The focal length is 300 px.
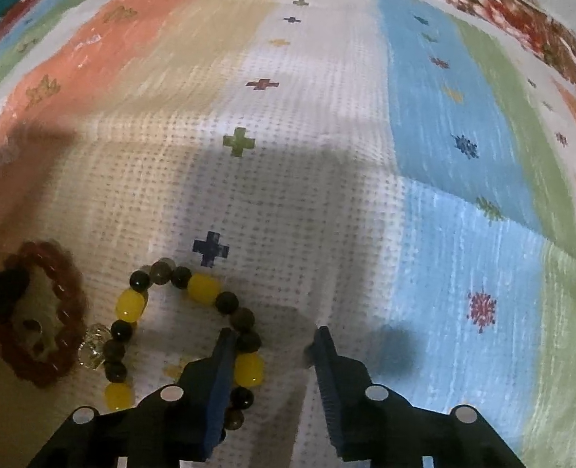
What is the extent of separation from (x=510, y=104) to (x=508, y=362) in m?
0.25

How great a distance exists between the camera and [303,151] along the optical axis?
0.489 ft

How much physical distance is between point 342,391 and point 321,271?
2.32 inches

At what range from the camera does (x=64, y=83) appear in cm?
17.1

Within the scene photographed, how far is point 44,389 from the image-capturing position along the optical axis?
0.302 ft

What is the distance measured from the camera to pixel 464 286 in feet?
0.43

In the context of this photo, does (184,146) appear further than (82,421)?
Yes

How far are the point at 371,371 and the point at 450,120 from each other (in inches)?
7.16

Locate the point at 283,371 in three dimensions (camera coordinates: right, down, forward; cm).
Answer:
(-0.1, 5.4, 11.0)

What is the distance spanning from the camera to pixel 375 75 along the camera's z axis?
0.638ft

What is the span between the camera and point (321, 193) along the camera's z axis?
0.458ft

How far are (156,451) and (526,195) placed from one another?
25.1cm

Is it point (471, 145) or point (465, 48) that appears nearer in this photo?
point (471, 145)

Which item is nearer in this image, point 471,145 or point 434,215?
point 434,215

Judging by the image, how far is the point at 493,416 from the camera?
0.353 feet

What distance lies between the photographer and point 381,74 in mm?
197

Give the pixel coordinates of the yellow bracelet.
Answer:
(202,289)

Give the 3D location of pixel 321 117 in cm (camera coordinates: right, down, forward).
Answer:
(2.0, -6.8, 16.4)

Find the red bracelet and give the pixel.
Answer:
(61, 289)
